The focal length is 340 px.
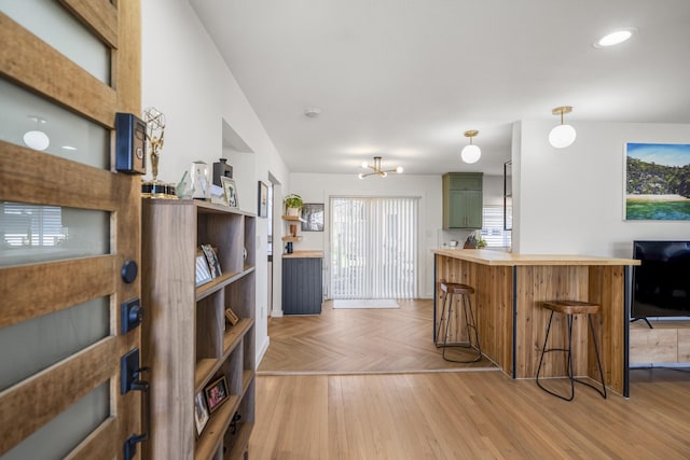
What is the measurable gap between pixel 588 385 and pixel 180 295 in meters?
3.33

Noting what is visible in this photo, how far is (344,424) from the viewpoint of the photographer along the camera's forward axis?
2.25 metres

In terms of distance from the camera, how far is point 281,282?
523 cm

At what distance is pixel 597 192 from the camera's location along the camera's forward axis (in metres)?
3.44

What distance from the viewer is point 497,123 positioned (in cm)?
348

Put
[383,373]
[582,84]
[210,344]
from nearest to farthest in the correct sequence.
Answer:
1. [210,344]
2. [582,84]
3. [383,373]

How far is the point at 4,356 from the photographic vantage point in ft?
1.96

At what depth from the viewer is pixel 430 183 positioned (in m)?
6.59

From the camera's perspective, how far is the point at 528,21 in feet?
5.90

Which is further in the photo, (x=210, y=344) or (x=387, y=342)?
(x=387, y=342)

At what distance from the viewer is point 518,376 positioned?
296 cm

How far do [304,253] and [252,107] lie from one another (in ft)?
9.57

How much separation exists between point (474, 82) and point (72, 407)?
9.24 ft

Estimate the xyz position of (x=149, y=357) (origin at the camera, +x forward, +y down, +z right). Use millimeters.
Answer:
(1032, 386, -594)

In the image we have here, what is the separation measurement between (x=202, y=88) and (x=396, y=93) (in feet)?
5.01

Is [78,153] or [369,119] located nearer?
[78,153]

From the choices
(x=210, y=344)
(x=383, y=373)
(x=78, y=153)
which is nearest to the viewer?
(x=78, y=153)

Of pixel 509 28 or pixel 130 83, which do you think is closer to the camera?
pixel 130 83

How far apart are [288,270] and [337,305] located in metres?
1.24

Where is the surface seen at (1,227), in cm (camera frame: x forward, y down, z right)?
(60, 0, -61)

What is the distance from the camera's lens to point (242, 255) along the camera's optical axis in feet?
5.34

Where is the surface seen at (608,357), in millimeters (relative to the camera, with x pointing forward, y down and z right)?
(2812, 1053, 2182)

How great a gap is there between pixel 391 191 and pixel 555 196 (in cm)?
335
